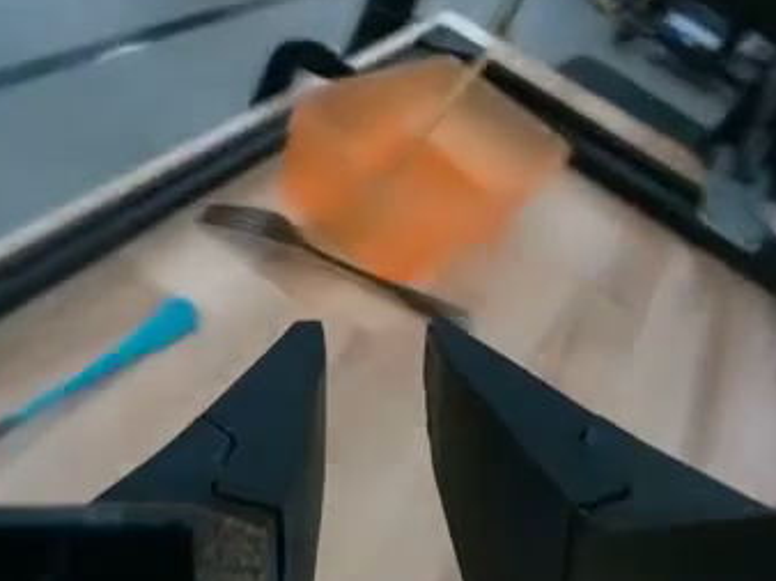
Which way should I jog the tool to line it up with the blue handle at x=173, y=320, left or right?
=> left
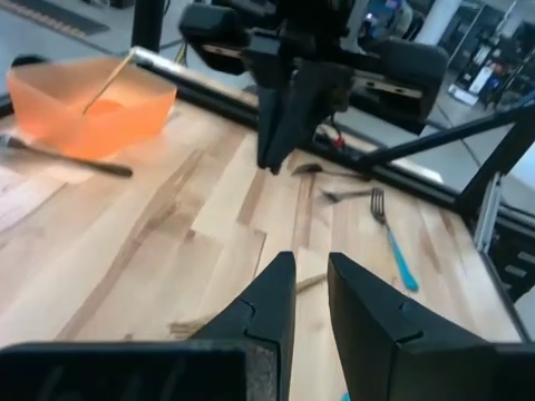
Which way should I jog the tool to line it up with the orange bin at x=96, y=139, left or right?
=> left
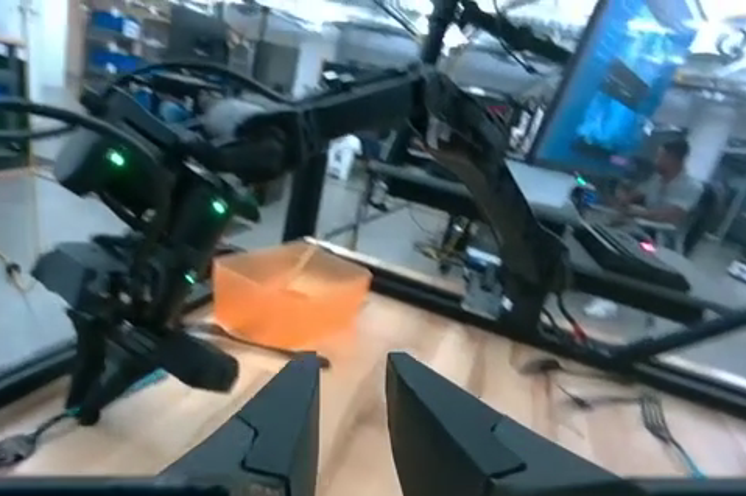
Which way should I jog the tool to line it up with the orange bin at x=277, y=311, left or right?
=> left
